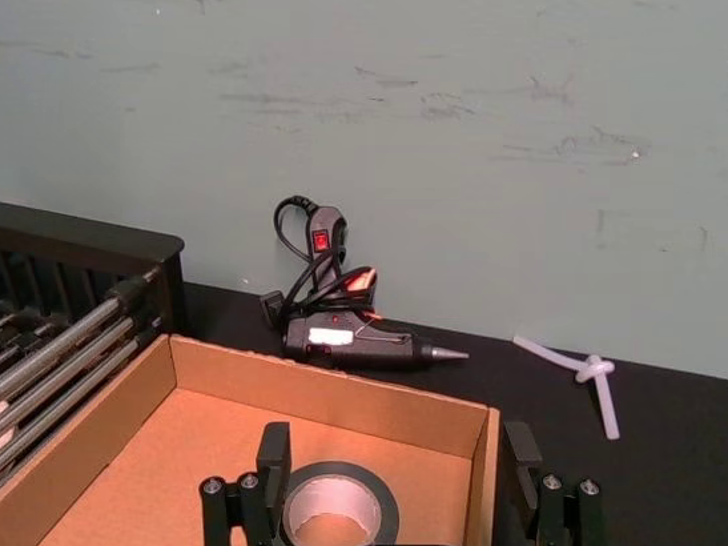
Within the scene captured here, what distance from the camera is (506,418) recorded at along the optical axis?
32.3 cm

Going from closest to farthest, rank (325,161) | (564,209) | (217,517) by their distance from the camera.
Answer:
(217,517)
(564,209)
(325,161)

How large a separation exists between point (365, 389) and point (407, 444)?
0.043 metres

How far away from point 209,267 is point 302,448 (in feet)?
0.669

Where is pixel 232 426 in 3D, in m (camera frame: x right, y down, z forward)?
(-0.077, 0.090, 0.307)

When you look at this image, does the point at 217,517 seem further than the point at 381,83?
No

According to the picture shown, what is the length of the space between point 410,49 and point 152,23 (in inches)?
7.01

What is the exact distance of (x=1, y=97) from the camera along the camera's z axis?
421 mm

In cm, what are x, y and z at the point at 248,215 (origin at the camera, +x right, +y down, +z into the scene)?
(-8.9, -4.4, 40.6)

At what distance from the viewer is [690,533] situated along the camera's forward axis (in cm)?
25.6

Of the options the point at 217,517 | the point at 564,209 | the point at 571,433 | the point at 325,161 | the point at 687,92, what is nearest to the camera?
the point at 217,517

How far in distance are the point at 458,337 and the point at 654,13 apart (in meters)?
0.239

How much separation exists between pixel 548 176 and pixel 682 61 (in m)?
0.092

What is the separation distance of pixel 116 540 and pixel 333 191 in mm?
244

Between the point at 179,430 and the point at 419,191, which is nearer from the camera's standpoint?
the point at 179,430

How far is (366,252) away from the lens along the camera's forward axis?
0.392m

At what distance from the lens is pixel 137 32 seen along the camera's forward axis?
36.2 cm

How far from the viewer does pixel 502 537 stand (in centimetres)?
25.3

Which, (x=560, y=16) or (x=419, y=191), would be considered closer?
(x=560, y=16)

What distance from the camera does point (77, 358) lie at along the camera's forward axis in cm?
26.1

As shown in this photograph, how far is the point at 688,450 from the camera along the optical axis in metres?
0.304

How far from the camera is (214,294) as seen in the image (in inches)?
17.26

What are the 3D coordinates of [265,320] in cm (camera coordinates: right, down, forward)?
(-7.6, 3.7, 40.7)
